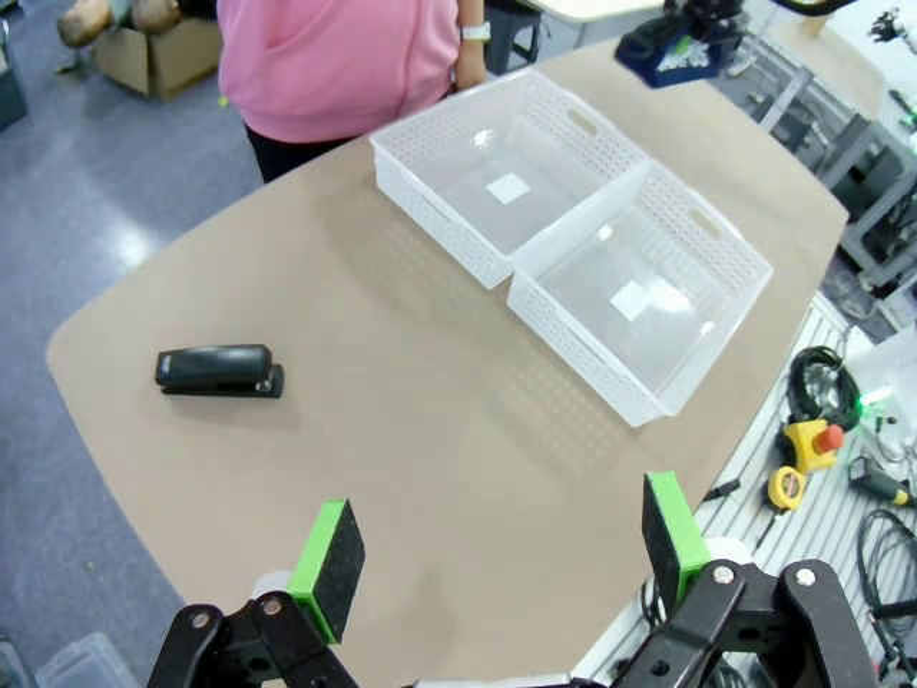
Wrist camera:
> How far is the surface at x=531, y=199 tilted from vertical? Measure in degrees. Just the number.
89
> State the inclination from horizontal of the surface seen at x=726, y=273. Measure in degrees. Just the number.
80
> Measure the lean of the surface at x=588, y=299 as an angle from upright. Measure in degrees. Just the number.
90
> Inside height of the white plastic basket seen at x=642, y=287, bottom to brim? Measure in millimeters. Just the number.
71
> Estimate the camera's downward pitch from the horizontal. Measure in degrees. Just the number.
61
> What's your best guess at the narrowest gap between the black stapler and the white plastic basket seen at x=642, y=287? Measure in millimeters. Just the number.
233
